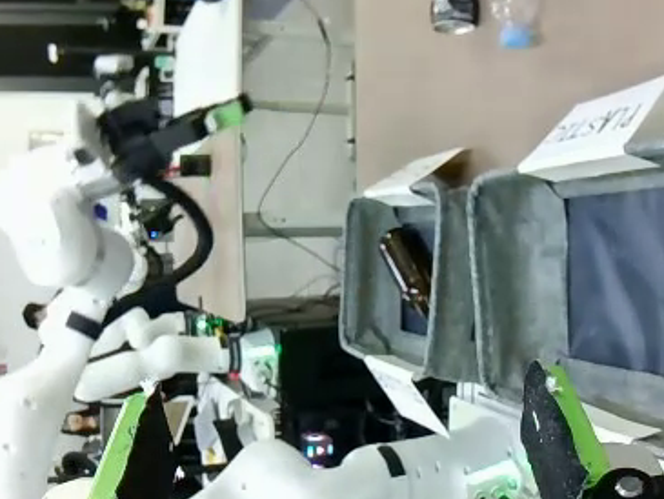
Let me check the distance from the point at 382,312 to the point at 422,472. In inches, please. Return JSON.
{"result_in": 8.5}
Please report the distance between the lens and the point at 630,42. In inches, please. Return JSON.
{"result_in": 19.9}
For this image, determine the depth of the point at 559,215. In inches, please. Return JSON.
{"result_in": 21.7}
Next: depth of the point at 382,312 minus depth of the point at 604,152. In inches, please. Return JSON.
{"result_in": 14.9}
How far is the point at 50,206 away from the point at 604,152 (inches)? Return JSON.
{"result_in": 22.6}
